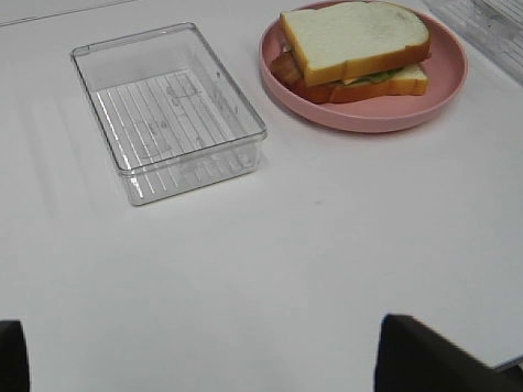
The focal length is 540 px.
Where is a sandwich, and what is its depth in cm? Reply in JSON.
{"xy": [350, 52], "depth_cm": 52.9}
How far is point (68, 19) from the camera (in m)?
0.671
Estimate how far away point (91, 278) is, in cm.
42.6
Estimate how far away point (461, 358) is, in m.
0.098
